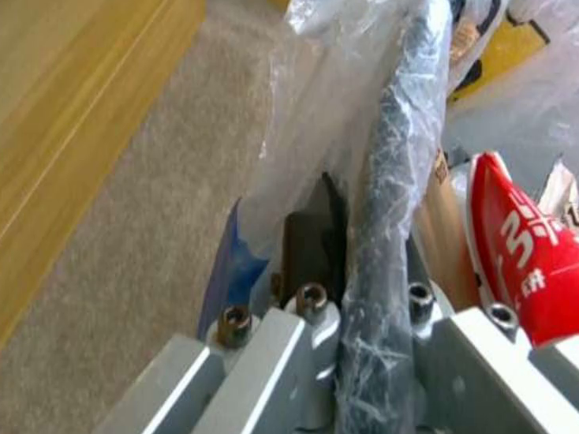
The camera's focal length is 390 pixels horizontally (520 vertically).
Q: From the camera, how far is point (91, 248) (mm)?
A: Point (91, 248) is at a depth of 437 millimeters.
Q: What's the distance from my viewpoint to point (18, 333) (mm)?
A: Along the camera's viewing axis, point (18, 333) is 394 millimeters out.
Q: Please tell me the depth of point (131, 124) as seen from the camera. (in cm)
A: Point (131, 124) has a depth from the camera of 48.9 centimeters.
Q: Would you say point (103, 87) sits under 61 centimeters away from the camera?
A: yes
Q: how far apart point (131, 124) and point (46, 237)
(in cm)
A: distance from point (131, 124) to point (46, 237) is roughly 14.4 centimeters
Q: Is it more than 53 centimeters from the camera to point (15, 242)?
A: no
